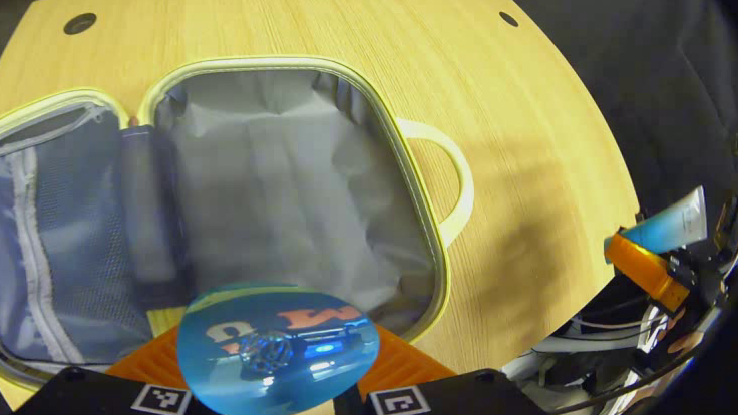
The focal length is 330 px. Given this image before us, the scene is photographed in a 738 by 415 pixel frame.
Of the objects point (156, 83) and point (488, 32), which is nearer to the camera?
point (156, 83)

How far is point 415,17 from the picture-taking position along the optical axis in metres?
0.468

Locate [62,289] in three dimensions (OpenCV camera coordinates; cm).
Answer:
(-23.6, 8.9, 16.3)

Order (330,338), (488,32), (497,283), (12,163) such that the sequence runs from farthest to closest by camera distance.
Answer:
(488,32) > (497,283) > (12,163) > (330,338)

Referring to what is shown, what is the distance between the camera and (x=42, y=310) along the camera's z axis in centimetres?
14.8

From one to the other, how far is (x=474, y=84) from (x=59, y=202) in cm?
56.0

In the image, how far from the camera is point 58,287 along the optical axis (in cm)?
16.2

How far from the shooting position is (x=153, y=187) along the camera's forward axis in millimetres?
198

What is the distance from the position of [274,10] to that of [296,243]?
372 millimetres

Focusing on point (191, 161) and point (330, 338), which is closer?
point (330, 338)

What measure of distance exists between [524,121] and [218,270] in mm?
504

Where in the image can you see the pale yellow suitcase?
[453, 177]

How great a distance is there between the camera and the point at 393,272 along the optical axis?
30.1 centimetres

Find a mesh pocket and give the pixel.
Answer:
(42,237)

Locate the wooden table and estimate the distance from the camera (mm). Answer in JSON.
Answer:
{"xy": [262, 10], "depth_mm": 358}

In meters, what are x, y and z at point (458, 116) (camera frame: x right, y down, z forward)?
(0.130, -0.136, 0.419)

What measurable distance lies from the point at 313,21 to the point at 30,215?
1.476 ft

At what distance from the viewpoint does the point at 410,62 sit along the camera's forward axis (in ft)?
1.385

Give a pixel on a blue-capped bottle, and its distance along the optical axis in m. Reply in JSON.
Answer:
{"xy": [277, 350], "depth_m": 0.074}

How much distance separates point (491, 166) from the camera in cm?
41.2

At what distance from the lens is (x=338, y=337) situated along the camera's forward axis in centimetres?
8.3
